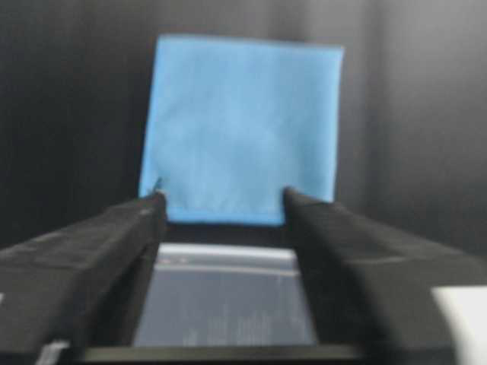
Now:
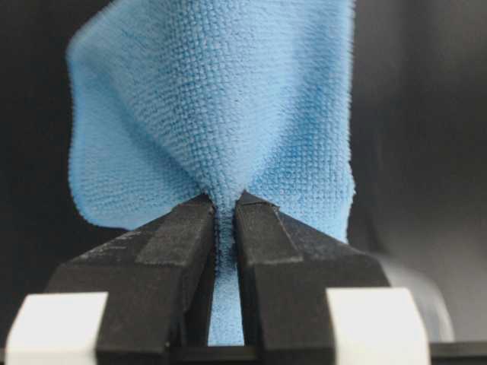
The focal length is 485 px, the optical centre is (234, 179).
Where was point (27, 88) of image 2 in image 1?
[59, 84]
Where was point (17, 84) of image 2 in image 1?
[50, 79]
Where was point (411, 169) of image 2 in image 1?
[371, 199]
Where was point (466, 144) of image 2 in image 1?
[419, 185]
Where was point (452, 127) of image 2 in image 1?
[407, 169]
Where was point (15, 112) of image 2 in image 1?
[42, 101]
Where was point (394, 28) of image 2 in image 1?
[367, 86]
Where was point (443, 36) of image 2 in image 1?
[404, 98]
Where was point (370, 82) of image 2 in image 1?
[345, 123]
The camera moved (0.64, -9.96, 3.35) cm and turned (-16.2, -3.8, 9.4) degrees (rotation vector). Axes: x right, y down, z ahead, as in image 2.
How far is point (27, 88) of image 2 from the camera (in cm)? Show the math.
In image 1: (59, 84)
Lens distortion: small
Corrected for the turn = (59, 84) rotated by (16.2, 3.8, -9.4) degrees = (55, -35)
Disparity in y = -35 - 88 = -123 px
Pixels from centre = -35 - 179 = -214 px
Depth = (focal length * move down - pixels from centre * move ahead) / disparity = (485 * (-9.96) - (-214) * 3.35) / (-123) = (-4830.6 - (-716.9)) / (-123) = -4113.7 / (-123) = 33.4 cm
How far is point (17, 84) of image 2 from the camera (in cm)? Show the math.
In image 1: (50, 79)
Lens distortion: small
Corrected for the turn = (50, 79) rotated by (16.2, 3.8, -9.4) degrees = (44, -39)
Disparity in y = -39 - 84 = -123 px
Pixels from centre = -39 - 179 = -218 px
Depth = (focal length * move down - pixels from centre * move ahead) / disparity = (485 * (-9.96) - (-218) * 3.35) / (-123) = (-4830.6 - (-730.3)) / (-123) = -4100.3 / (-123) = 33.3 cm
